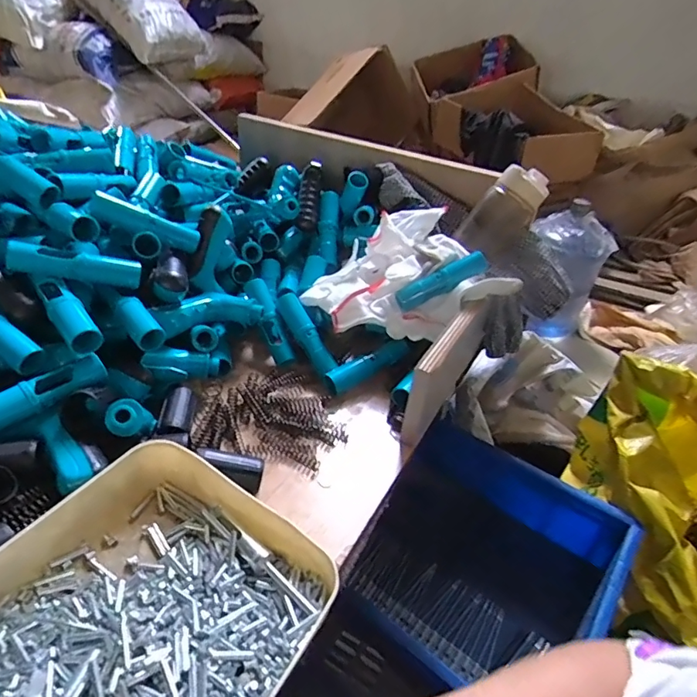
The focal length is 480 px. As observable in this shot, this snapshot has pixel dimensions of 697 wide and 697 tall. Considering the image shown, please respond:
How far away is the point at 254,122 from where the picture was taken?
0.895 meters

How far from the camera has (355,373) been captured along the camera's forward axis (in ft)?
1.931

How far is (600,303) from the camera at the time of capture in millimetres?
1838

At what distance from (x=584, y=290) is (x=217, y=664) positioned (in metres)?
1.716

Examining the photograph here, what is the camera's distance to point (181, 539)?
40.8 cm

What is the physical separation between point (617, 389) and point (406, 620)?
432mm

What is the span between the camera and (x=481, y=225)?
2.311ft

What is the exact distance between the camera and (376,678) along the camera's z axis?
64.0cm

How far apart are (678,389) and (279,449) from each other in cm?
52.3

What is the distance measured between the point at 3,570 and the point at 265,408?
0.881ft

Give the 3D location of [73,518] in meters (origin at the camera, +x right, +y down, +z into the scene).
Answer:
(-0.224, 0.139, 0.389)

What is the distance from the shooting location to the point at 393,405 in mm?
568

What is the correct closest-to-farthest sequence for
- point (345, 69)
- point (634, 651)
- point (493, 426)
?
point (634, 651), point (493, 426), point (345, 69)

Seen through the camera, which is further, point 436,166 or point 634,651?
point 436,166

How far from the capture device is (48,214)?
527 millimetres

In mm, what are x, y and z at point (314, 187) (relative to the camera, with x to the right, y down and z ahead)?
(-52, -249, 736)

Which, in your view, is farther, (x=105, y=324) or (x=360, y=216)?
(x=360, y=216)

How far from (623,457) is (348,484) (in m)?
0.383

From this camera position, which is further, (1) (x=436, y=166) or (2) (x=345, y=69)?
(2) (x=345, y=69)

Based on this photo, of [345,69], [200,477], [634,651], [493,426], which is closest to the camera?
[634,651]

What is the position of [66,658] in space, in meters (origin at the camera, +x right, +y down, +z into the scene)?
(-0.191, 0.209, 0.322)

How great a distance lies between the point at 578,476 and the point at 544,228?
43.11 inches

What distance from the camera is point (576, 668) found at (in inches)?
13.00
